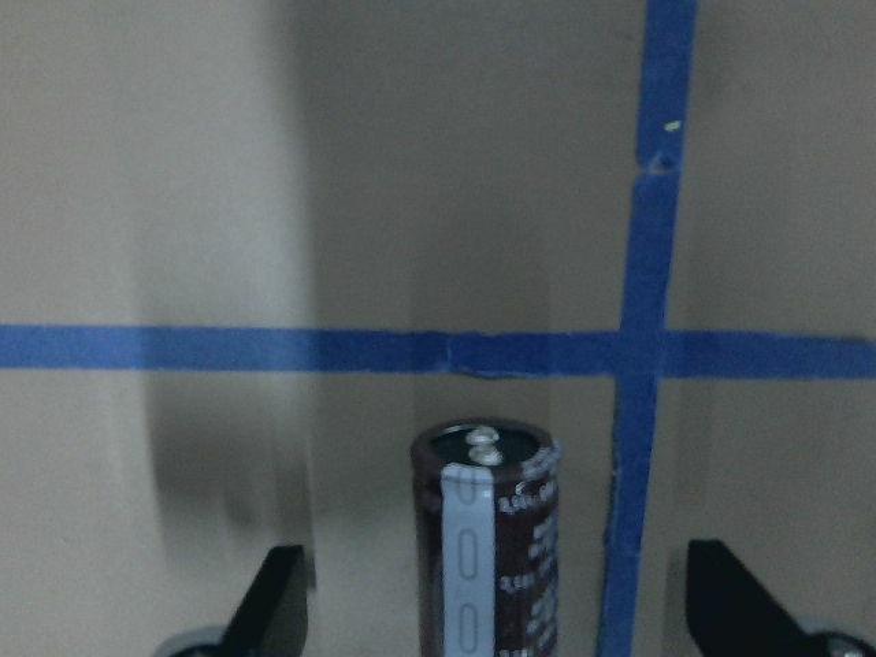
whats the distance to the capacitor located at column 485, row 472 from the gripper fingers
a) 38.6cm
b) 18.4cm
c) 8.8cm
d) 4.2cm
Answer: d
